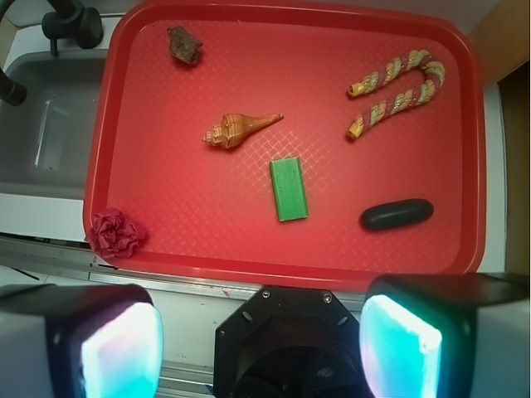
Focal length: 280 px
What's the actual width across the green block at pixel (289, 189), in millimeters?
30

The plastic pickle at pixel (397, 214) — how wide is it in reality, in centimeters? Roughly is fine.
3

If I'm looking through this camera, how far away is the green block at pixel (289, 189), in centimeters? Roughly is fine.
27

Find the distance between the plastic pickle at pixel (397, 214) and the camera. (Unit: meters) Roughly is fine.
0.26

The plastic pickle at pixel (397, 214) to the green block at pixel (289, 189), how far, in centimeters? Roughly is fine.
11

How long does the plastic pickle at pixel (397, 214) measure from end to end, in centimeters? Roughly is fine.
7

